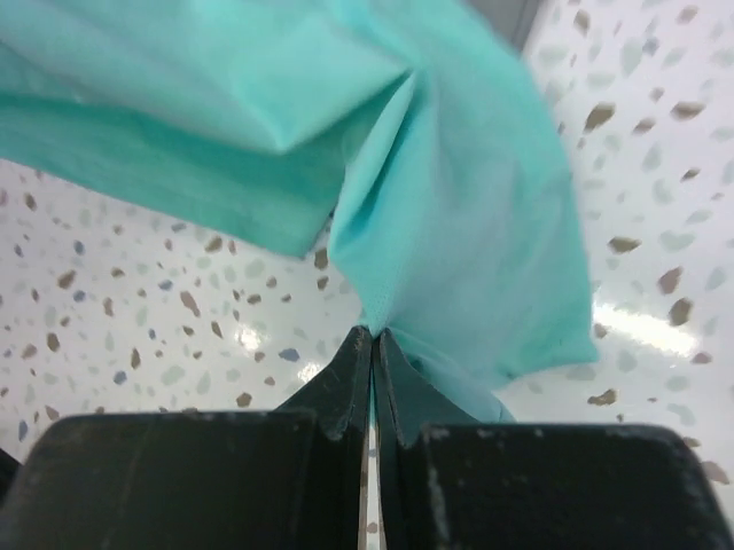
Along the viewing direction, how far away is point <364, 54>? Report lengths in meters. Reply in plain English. The depth of point <364, 54> is 0.245 meters.
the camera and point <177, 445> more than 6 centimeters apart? no
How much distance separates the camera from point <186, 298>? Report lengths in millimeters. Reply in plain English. Point <186, 298> has a depth from the camera of 430 millimeters.
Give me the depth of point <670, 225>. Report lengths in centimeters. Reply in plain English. The depth of point <670, 225> is 32.3 centimeters.
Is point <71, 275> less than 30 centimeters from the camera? no
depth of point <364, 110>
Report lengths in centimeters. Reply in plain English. Seen from the camera, point <364, 110> lies at a depth of 26.3 centimeters.
